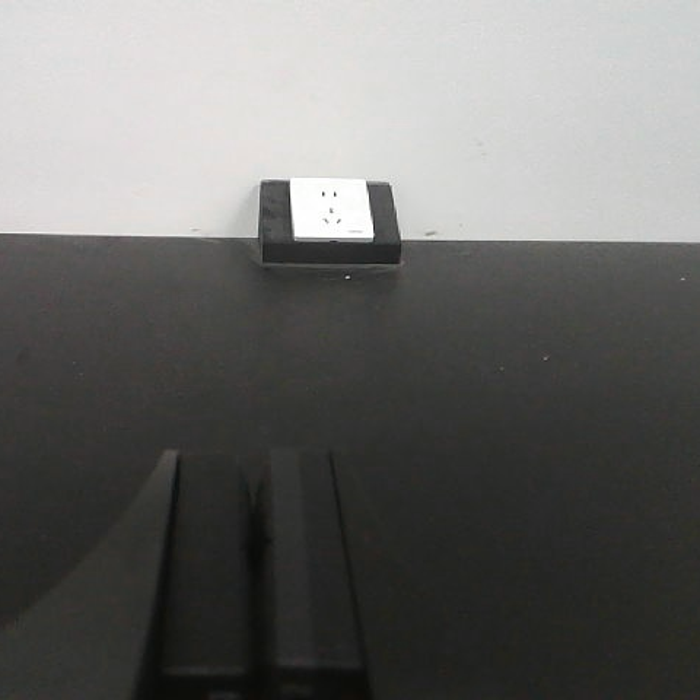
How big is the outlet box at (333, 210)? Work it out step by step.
Actual size ≈ 8.3 cm
Endpoints: (292, 210), (369, 210)
Apparent size = 369 − 292 = 77 px
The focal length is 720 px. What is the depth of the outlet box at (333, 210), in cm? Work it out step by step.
Depth = focal length × actual size / apparent size = 720 × 8.3 / 77 = 77.6 cm
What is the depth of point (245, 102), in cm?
76.5
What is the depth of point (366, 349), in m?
0.569
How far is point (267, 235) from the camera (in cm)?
74.7
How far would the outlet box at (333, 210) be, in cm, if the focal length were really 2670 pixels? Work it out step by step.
Depth = focal length × actual size / apparent size = 2670 × 8.3 / 77 = 287.8 cm
